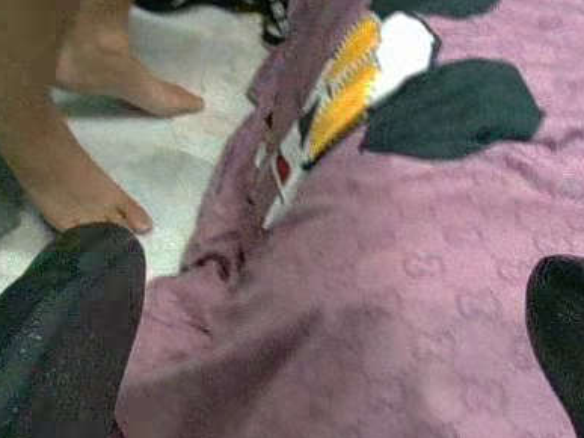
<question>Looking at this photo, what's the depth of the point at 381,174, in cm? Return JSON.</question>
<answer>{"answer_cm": 29.9}</answer>
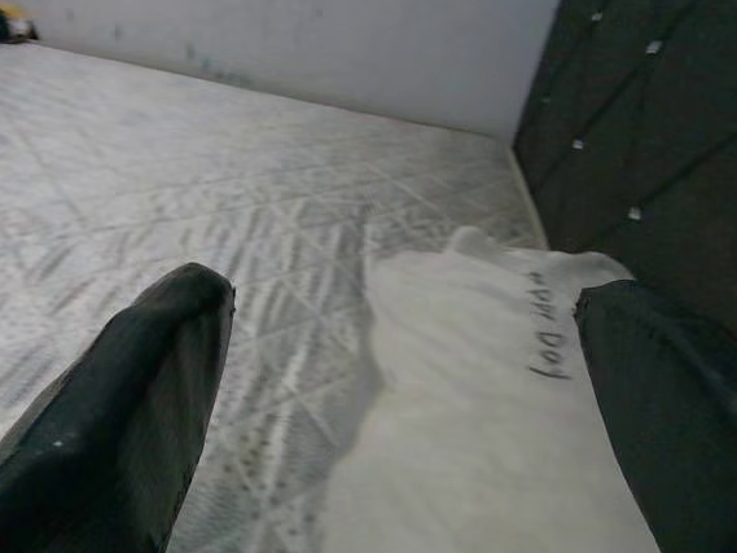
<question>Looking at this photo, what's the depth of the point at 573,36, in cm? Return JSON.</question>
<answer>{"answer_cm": 100.4}</answer>
